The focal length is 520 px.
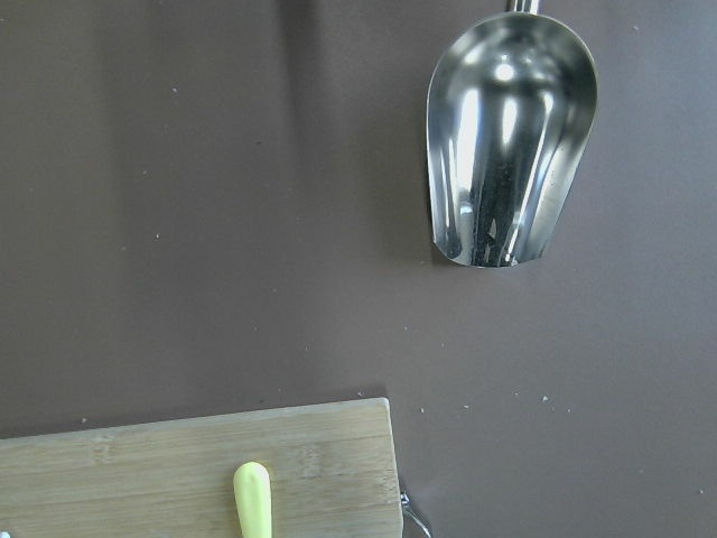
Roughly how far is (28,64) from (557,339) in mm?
391

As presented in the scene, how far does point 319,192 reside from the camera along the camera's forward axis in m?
0.34

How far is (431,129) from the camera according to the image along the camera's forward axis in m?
0.30

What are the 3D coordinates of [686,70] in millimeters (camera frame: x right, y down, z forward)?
(208, -126, 328)

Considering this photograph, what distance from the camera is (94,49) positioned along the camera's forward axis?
0.34 meters

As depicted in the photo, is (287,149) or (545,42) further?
(287,149)

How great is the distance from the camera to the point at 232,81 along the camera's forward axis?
0.34 m

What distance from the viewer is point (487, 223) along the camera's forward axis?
317 mm

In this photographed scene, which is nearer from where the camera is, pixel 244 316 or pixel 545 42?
pixel 545 42

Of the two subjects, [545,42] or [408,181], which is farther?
[408,181]

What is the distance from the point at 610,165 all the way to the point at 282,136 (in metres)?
0.21

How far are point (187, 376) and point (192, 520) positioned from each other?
91 millimetres

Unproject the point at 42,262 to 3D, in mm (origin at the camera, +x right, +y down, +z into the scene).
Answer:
(-212, -3, 345)

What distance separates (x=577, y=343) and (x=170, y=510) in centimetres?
28.3

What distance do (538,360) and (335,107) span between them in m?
0.21

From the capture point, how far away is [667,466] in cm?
33.7

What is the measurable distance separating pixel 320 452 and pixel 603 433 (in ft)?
0.60

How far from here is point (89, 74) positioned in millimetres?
339

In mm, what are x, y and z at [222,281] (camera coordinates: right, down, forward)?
(-91, 10, 342)

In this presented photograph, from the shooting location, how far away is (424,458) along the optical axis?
13.45 inches

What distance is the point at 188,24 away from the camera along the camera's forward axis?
1.104 ft
